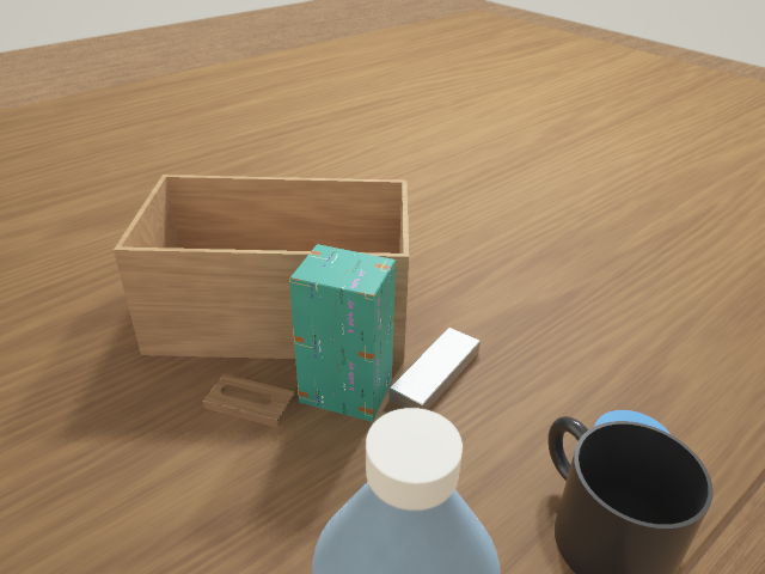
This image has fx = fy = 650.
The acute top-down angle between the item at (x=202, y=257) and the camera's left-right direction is 1 degree.
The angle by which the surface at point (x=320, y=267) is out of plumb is 90 degrees.
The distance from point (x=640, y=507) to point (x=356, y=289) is 23.5 cm.
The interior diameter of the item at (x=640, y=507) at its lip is 7.2 cm.
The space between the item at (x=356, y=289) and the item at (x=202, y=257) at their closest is 0.7 cm.
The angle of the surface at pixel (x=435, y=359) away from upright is 90 degrees.
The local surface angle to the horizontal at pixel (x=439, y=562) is 63 degrees.
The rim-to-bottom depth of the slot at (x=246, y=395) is 0.5 cm.
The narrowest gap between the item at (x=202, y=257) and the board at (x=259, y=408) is 2.8 cm.
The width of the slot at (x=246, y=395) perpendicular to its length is 1.1 cm.
